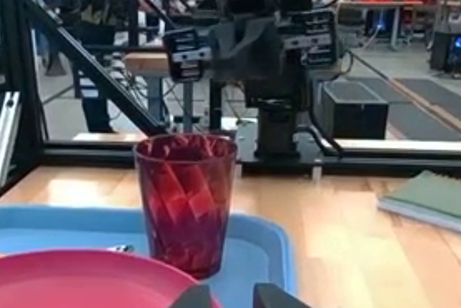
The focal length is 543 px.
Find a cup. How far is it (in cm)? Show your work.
Pixel: (187, 204)
Endpoints: (144, 206), (230, 206)
Size in the image = 230 - 144 = 86 px
True size: about 7.5 cm
Distance from the camera = focal length * true size / size in the image = 543 * 7.5 / 86 = 47.4 cm
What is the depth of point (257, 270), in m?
0.500
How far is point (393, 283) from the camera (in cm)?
48.0
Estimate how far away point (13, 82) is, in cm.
75.6
